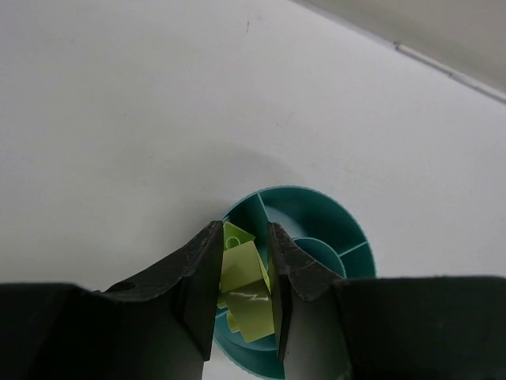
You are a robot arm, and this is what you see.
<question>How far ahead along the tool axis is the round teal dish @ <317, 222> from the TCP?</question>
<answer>Close to 8.1 cm.</answer>
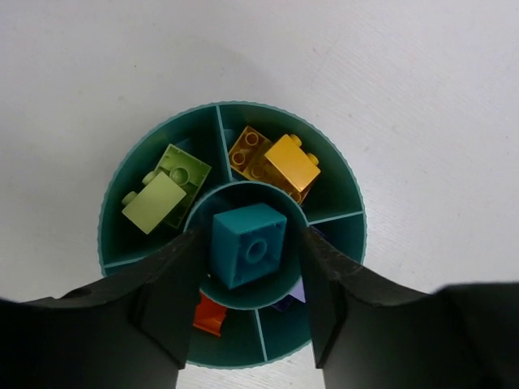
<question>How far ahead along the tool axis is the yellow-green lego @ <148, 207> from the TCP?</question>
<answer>Close to 2.7 cm.</answer>
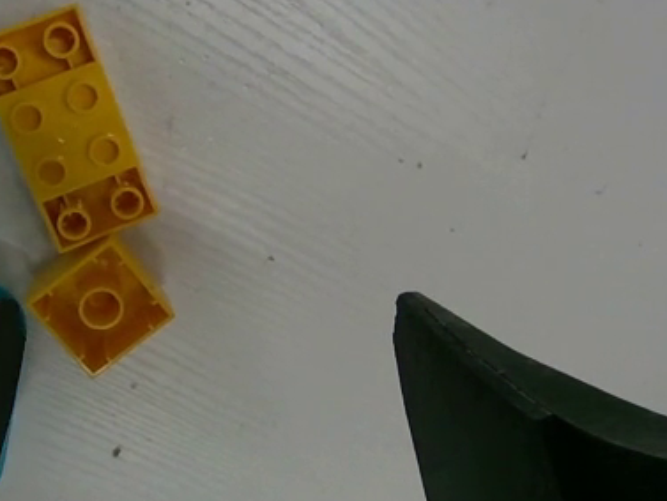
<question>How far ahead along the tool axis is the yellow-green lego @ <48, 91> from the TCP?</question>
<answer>Close to 6.7 cm.</answer>
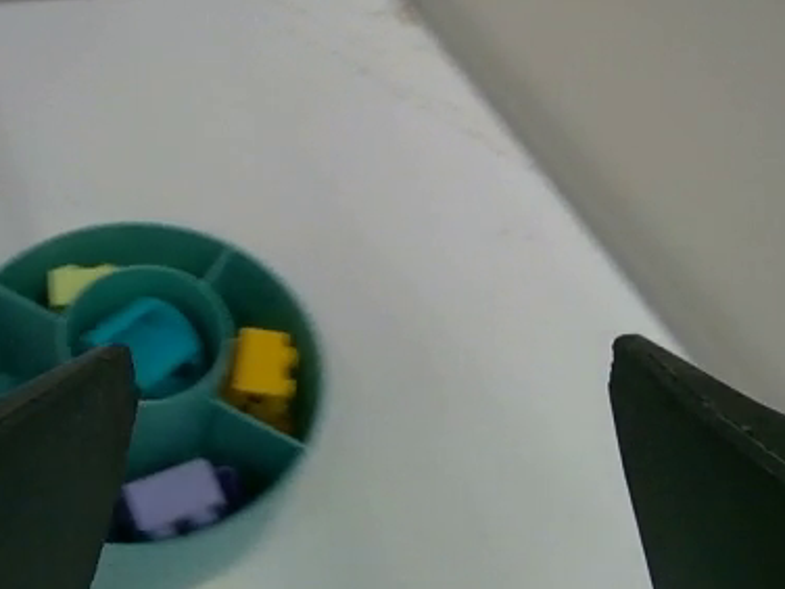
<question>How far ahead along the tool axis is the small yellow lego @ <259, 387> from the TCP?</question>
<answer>Close to 10.3 cm.</answer>
